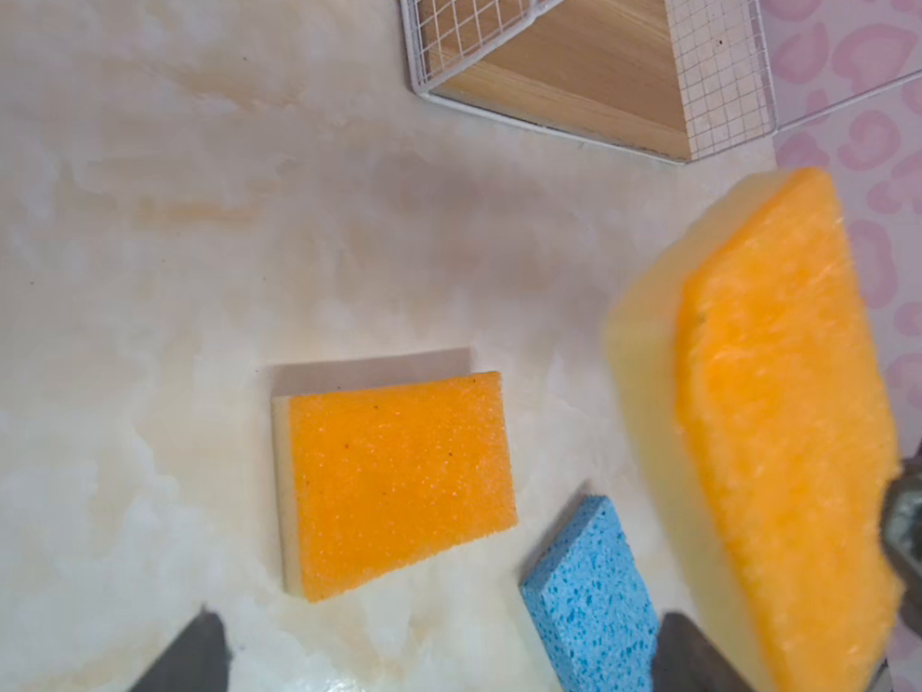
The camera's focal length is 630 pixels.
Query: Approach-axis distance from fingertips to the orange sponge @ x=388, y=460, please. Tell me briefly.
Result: 140 millimeters in the pointing direction.
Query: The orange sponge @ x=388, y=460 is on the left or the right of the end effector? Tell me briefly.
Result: Hmm, left.
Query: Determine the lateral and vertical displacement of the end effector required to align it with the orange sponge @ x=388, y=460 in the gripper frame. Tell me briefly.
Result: Go 17 millimeters left and 86 millimeters down.
